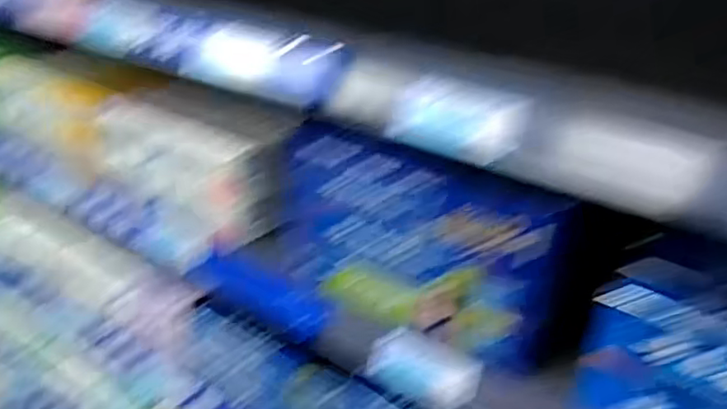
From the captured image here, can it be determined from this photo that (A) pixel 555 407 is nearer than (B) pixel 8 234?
Yes

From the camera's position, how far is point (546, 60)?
2.684 ft

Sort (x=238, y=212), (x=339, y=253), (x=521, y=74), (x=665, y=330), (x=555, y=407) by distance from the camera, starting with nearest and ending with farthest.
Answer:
1. (x=665, y=330)
2. (x=555, y=407)
3. (x=339, y=253)
4. (x=238, y=212)
5. (x=521, y=74)

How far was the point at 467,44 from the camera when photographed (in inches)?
34.25

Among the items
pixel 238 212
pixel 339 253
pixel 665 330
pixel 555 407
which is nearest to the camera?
pixel 665 330

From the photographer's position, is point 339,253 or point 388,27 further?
point 388,27

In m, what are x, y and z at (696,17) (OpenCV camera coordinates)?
(0.359, -0.201, 0.679)

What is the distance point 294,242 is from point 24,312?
0.657 metres

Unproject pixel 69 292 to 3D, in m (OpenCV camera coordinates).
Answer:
(-0.415, 0.124, 0.891)

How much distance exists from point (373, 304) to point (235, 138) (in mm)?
220

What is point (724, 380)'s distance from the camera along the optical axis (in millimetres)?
392

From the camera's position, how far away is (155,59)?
22.72 inches

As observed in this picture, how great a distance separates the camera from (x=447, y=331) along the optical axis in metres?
0.518

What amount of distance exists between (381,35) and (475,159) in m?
0.512

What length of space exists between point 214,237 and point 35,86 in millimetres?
328

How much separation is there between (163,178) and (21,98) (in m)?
0.262

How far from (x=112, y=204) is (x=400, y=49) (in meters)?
0.443

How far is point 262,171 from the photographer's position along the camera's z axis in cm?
61.0

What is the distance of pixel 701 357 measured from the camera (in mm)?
399

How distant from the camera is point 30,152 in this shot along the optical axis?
797mm

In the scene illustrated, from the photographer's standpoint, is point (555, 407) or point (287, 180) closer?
point (555, 407)

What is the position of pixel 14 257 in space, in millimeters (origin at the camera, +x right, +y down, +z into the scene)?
(-524, 80, 946)

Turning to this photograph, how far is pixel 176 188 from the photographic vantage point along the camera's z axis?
2.237 ft
